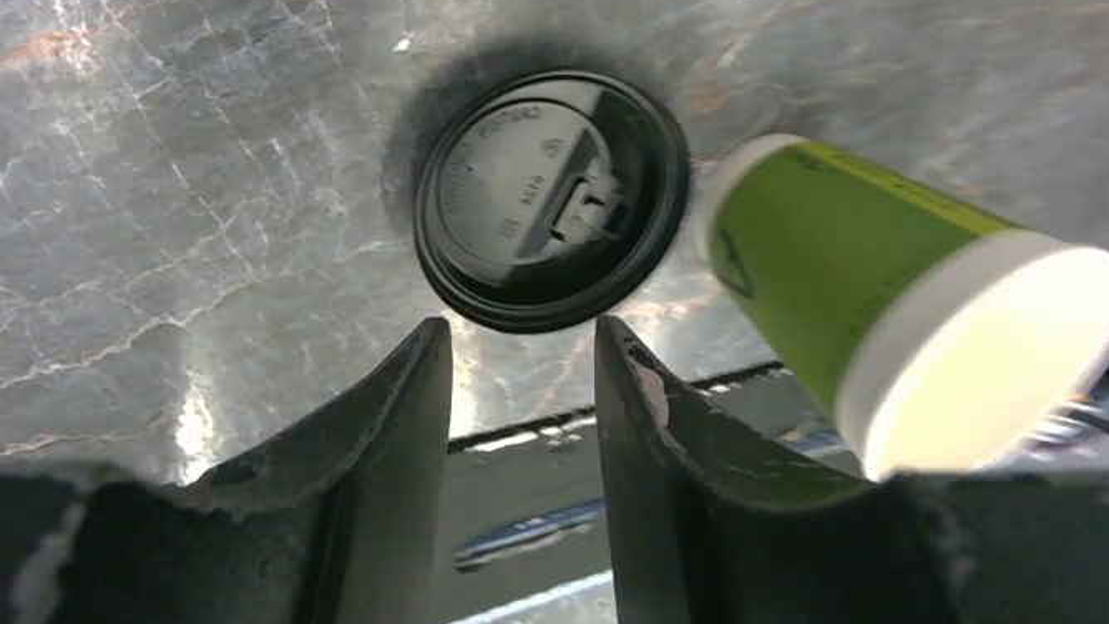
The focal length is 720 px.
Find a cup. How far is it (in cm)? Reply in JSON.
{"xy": [940, 317], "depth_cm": 17.4}
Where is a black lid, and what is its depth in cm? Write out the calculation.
Location: (555, 180)
Edge pixels: (501, 329), (596, 76)
Size in the image = √((596 - 501)² + (329 - 76)²) = 270 px
True size ≈ 9.1 cm
Distance = focal length · true size / size in the image = 720 · 9.1 / 270 = 24.3 cm
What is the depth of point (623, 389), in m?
0.103
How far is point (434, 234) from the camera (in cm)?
23.1
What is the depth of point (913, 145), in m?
0.300
